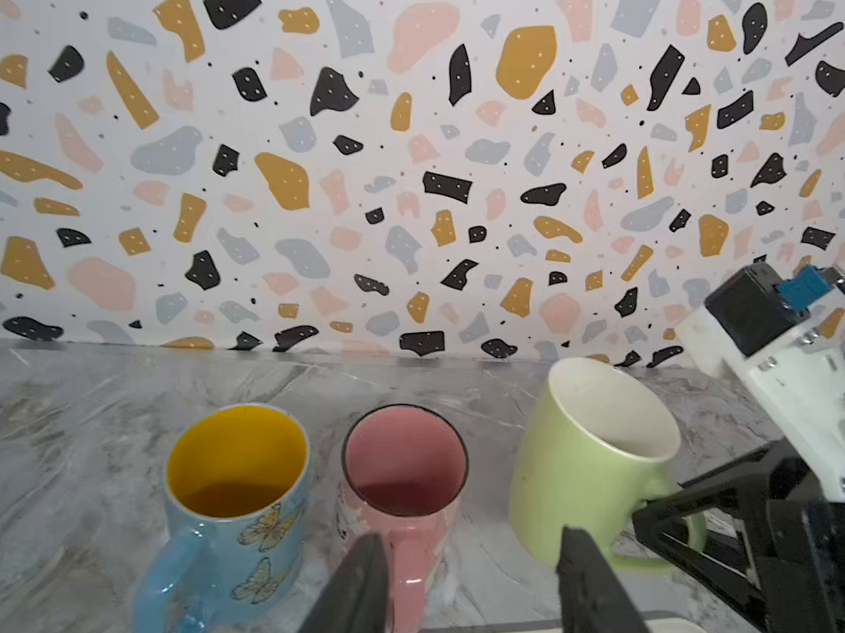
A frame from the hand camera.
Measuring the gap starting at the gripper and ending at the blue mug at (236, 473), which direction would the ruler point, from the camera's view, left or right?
left
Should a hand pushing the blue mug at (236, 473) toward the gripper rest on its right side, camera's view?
no
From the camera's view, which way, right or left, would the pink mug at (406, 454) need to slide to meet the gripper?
right
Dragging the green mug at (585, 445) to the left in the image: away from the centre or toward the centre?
toward the centre
